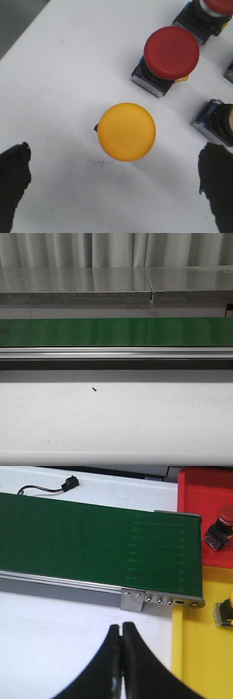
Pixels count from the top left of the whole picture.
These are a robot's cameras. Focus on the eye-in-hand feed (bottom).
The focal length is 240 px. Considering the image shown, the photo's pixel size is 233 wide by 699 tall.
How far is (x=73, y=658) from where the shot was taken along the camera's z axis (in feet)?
1.145

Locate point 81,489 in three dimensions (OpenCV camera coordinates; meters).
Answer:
(-0.077, -0.208, 0.531)

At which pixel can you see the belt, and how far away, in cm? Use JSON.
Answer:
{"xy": [82, 543], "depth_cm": 36.4}

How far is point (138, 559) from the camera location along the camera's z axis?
34.7 centimetres

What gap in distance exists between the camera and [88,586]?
1.098 feet

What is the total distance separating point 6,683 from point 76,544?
0.706 ft

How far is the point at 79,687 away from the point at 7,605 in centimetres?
36.6

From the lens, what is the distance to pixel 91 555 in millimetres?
352

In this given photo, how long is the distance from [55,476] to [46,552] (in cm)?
28.9

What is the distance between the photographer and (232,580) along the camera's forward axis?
39.6 centimetres

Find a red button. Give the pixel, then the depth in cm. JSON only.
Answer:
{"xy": [228, 516], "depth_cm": 37.6}

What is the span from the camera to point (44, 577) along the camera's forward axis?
33.6 cm

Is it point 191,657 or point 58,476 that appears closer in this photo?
point 191,657

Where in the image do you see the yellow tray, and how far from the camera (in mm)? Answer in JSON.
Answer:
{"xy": [219, 659], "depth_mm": 338}

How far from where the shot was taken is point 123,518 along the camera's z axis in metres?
0.387

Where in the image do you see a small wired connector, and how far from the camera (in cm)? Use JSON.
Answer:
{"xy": [69, 483], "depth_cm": 51.9}

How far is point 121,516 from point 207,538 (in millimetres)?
168

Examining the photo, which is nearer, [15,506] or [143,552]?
[143,552]

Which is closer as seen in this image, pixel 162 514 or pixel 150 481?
pixel 162 514

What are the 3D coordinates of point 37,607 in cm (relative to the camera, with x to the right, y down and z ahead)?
(-12.7, 4.1, 39.1)

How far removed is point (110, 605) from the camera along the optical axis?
39.2 cm
